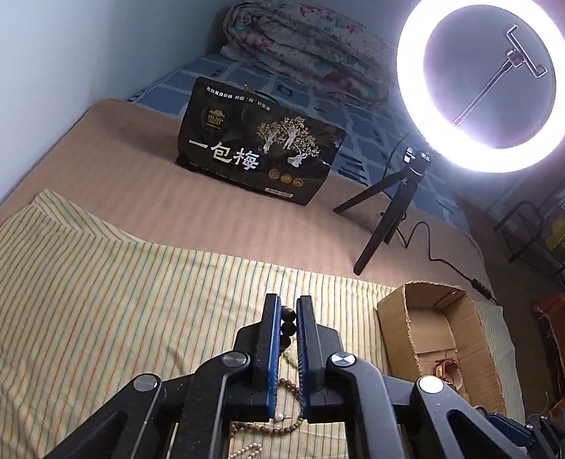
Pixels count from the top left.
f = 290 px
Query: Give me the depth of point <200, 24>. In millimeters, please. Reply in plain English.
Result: Looks like 719 mm.
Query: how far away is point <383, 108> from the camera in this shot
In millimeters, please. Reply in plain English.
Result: 1247 mm.
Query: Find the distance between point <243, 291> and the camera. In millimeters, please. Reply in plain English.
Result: Approximately 329 mm.
